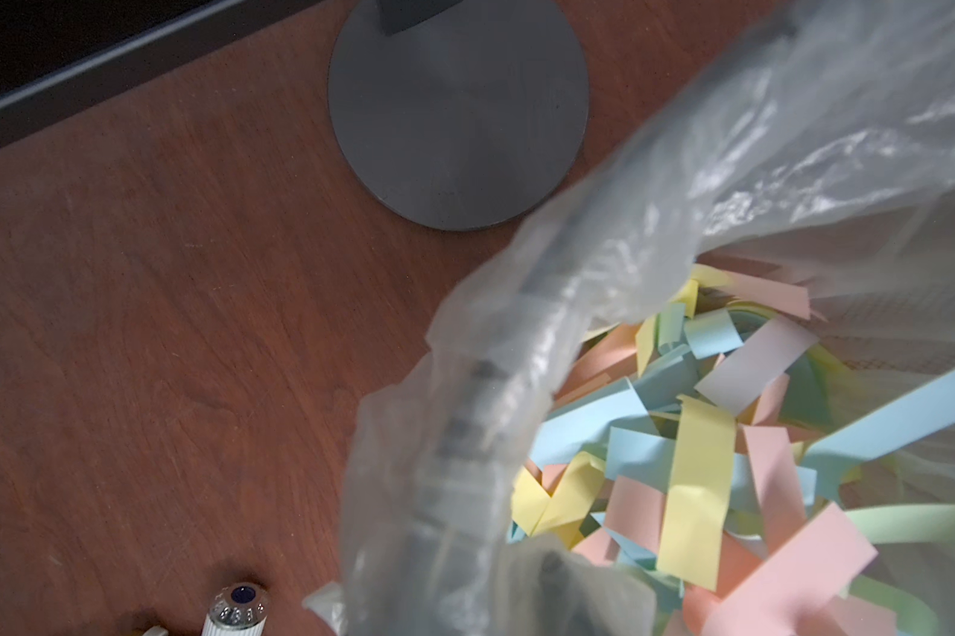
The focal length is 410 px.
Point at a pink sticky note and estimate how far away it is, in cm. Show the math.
Location: (779, 342)
Edges: (713, 402), (798, 326)
Span in the image = sqrt((798 - 713)^2 + (402 - 326)^2) = 114 px
Actual span ≈ 5.0 cm
Depth = focal length * actual span / span in the image = 410 * 5.0 / 114 = 18.0 cm
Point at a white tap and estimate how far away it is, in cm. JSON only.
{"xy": [236, 601], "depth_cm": 27.0}
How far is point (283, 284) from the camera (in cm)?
29.9
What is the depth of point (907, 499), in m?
0.153
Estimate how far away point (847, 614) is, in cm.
13.5
